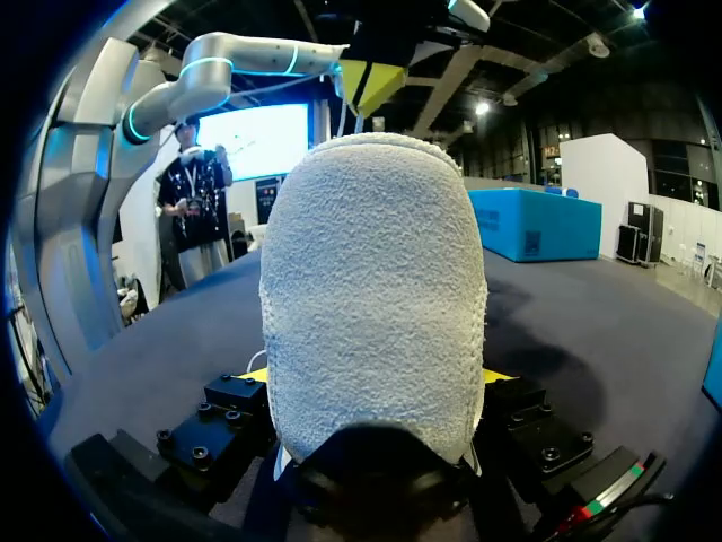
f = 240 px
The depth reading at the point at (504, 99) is 421.3 cm.
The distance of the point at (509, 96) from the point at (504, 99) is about 21.2 cm.
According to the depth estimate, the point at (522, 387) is 6.8 cm from the camera.
